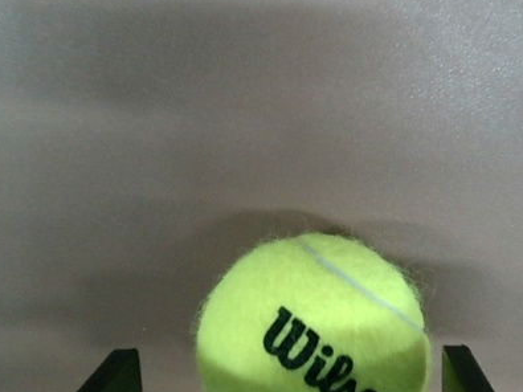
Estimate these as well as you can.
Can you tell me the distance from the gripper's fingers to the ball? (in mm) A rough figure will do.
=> 40
